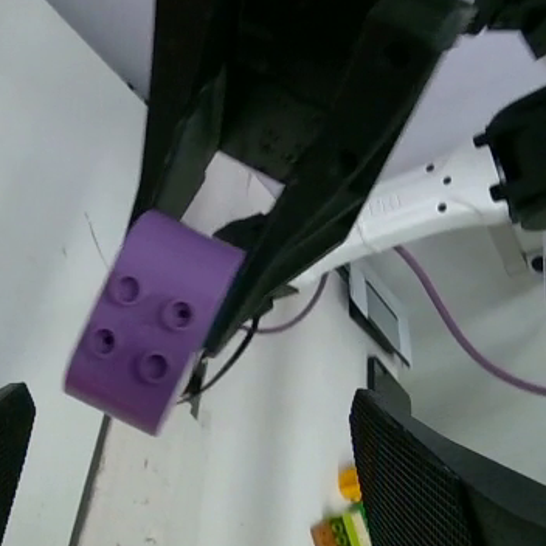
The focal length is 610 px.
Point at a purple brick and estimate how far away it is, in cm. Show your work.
Location: (154, 320)
Opposite edges: (107, 411), (193, 230)
Apparent size = √((193 − 107)² + (411 − 230)²) = 200 px
Actual size ≈ 5.7 cm
Depth = focal length × actual size / apparent size = 610 × 5.7 / 200 = 17.4 cm
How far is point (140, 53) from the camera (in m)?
0.723
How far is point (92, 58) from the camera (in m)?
0.685
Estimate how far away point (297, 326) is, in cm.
87.4
